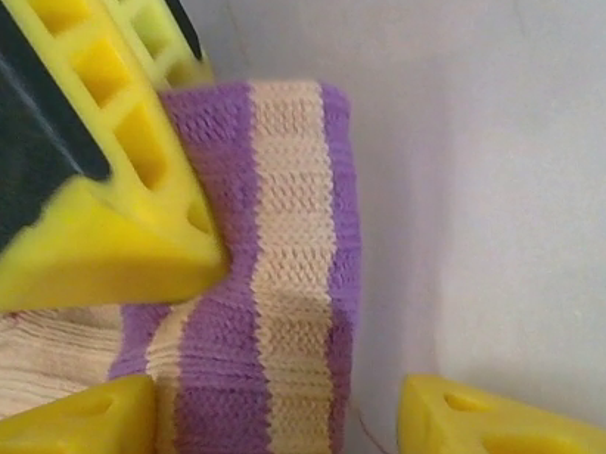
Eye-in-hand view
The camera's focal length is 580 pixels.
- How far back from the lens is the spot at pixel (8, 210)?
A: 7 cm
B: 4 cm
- A
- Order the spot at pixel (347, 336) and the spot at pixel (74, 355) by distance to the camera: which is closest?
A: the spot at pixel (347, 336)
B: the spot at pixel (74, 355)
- A
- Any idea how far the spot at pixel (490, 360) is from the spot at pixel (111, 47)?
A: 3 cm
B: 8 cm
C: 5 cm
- B
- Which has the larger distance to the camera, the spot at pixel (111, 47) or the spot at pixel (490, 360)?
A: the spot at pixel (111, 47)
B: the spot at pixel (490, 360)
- B
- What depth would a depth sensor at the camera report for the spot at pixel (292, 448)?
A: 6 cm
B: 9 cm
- B
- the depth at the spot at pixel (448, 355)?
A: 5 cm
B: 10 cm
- B
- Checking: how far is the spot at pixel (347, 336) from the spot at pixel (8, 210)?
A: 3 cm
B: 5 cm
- B
